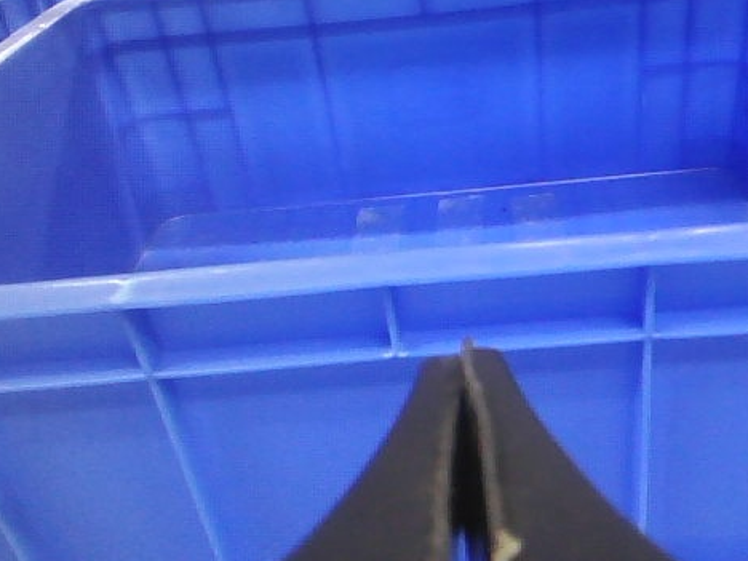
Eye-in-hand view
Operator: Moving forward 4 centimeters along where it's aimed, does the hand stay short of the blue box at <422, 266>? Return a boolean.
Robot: true
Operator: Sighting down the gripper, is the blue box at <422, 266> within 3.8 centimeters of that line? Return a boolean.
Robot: true
